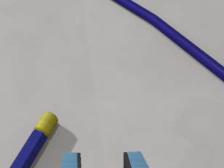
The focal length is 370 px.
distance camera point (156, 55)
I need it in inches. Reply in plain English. Point (156, 55) has a depth from the camera of 8.9 in.
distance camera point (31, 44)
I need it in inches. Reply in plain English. Point (31, 44) has a depth from the camera of 9.1 in.
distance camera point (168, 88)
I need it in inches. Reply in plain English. Point (168, 88) has a depth from the camera of 8.4 in.
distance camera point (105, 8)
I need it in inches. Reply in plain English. Point (105, 8) has a depth from the camera of 9.9 in.
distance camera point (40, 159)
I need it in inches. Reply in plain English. Point (40, 159) has a depth from the camera of 7.4 in.
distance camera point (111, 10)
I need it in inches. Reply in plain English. Point (111, 10) has a depth from the camera of 9.9 in.
